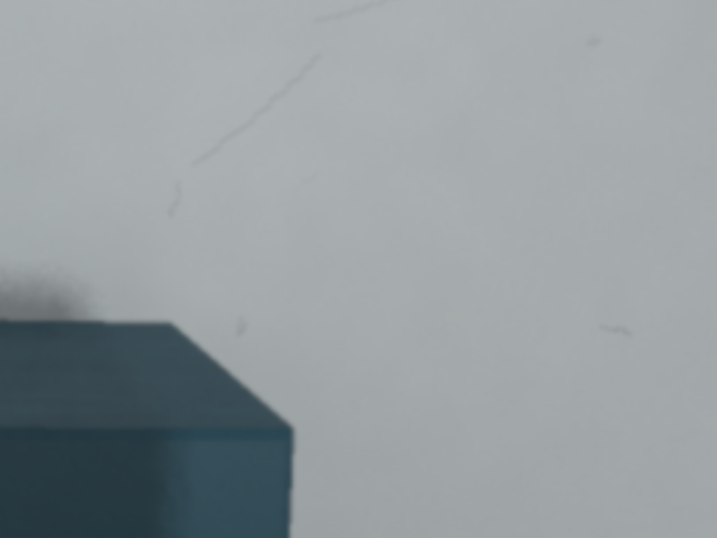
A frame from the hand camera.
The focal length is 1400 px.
The range from the camera to the point at (369, 436) is 18.0 centimeters.
The point at (174, 229) is at a depth of 17.1 centimeters.
Comparing the point at (391, 427) with the point at (210, 461), the object at greater depth is the point at (391, 427).
The distance between the lens and the point at (266, 260) is 17.4 centimeters.
The direct distance between the point at (266, 260) and the point at (210, 461) works out to 7.0 centimeters.
Going straight from the point at (391, 427) to the point at (369, 436) covers 0.3 centimeters.
